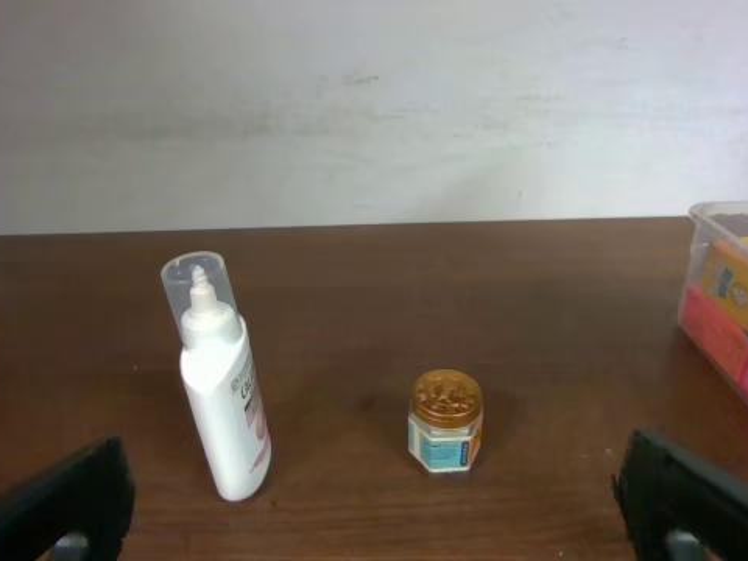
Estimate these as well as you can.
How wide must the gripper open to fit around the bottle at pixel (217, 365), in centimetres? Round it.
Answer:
3 centimetres
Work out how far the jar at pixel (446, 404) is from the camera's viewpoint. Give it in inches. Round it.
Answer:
11 inches
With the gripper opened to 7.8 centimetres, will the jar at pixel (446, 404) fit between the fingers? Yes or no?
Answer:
Yes
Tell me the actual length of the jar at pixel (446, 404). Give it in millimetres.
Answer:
59 millimetres
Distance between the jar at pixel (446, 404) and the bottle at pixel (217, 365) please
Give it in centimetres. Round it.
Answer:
13 centimetres
